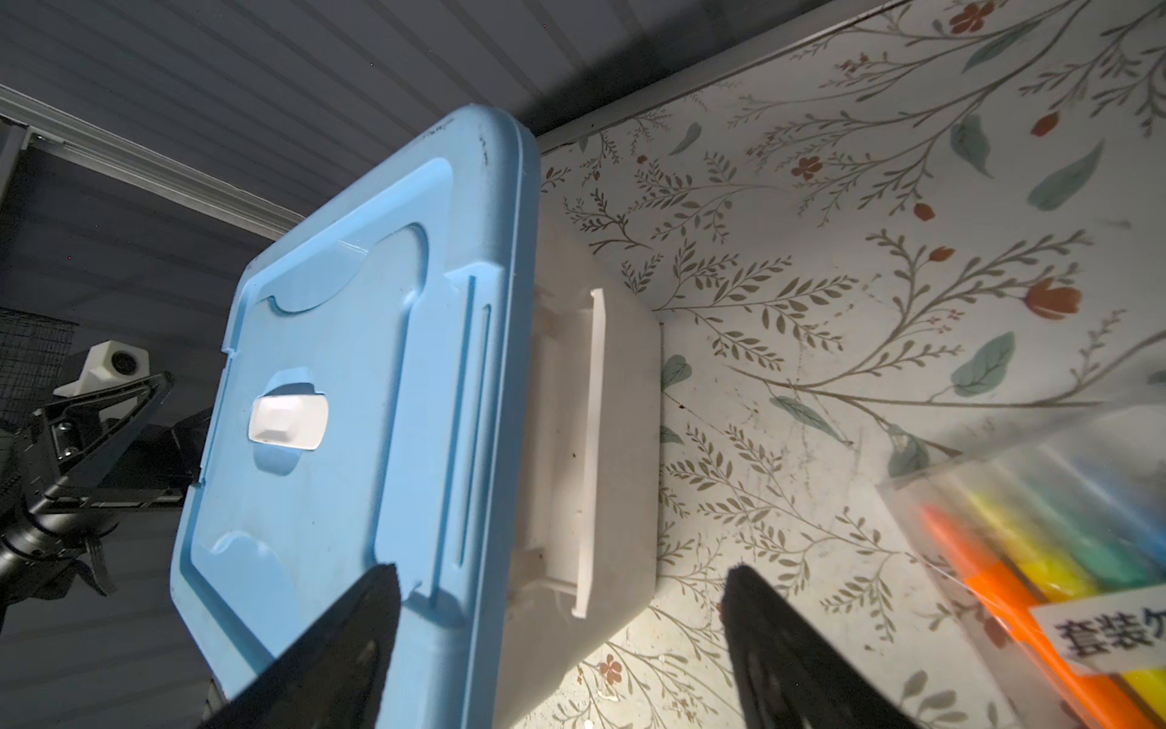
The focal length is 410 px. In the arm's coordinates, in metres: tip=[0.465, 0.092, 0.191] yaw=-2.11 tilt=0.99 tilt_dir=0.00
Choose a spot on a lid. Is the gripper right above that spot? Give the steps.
Lid: at (347, 302)
Spot straight below the gripper: (753, 537)
Offset right in the image ~ -0.124 m
Offset up in the image ~ 0.103 m
Image right, in the arm's axes = (cos(yaw), sin(yaw)) = (cos(-2.11), sin(-2.11)) = (-0.513, -0.858)
Image up, in the arm's axes = (-sin(yaw), cos(yaw)) = (0.858, -0.513)
Move = offset right * image right + offset up * image up = -0.124 * (-0.513, -0.858) + 0.103 * (0.858, -0.513) = (0.152, 0.054) m
Goal = tip + move = (0.465, 0.092) + (0.152, 0.054) = (0.617, 0.146) m
Distance to move = sqrt(0.152**2 + 0.054**2) = 0.161 m
Lined up (within 0.02 m)? 0.161 >= 0.02, so no
